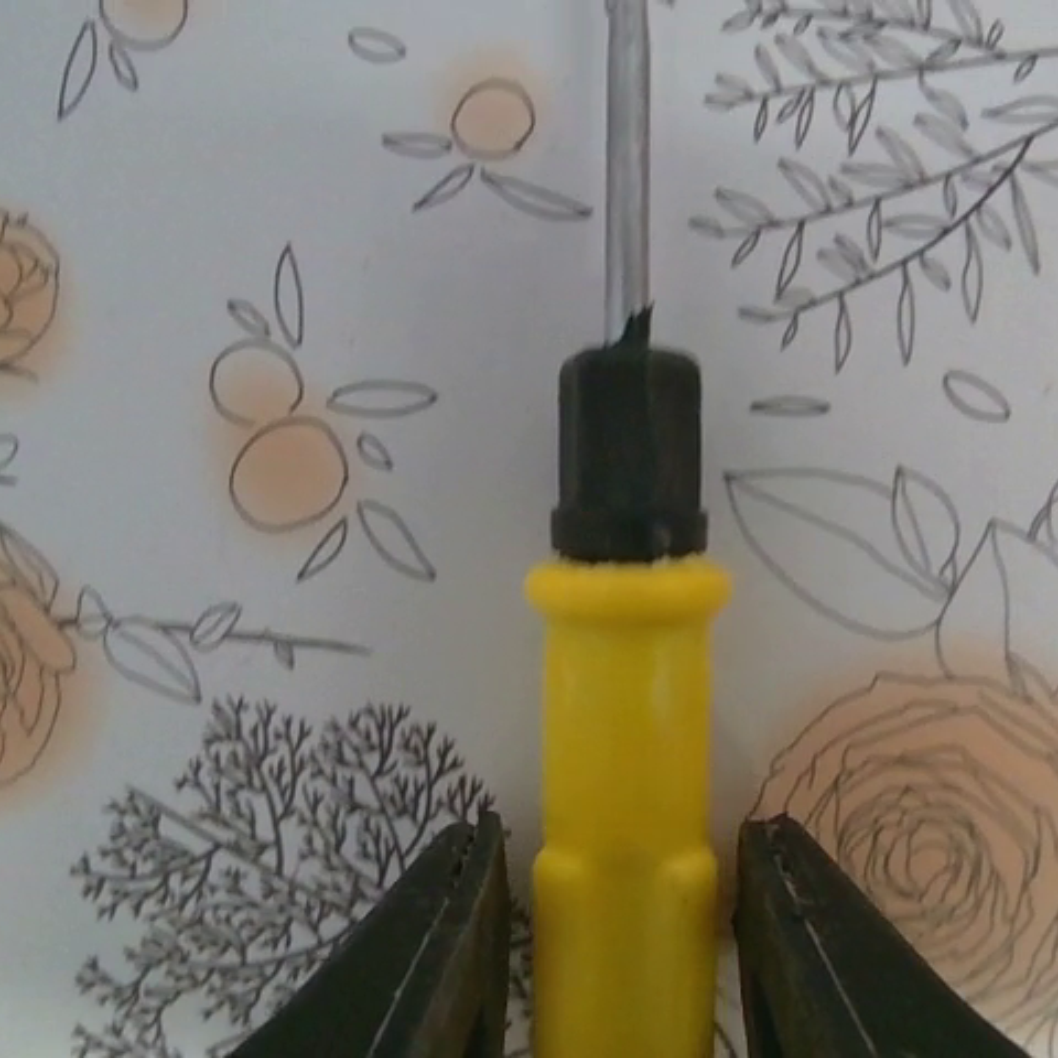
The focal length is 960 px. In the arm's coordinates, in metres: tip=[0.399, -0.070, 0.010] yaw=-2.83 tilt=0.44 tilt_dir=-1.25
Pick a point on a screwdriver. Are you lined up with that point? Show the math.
Screwdriver: at (629, 594)
Where the gripper would land: (622, 871)
Gap right in the image ~ 0.001 m
Gap up in the image ~ 0.029 m
Image right, in the arm's axes = (cos(yaw), sin(yaw)) = (cos(-2.83), sin(-2.83)) = (-0.952, -0.307)
Image up, in the arm's axes = (-sin(yaw), cos(yaw)) = (0.307, -0.952)
Move = gap right * image right + gap up * image up = 0.001 * (-0.952, -0.307) + 0.029 * (0.307, -0.952) = (0.008, -0.028) m
Goal = tip + move = (0.399, -0.070) + (0.008, -0.028) = (0.407, -0.098) m
Length of the move = sqrt(0.008**2 + (-0.028)**2) = 0.029 m
Lined up (within 0.02 m)? 0.029 >= 0.02, so no
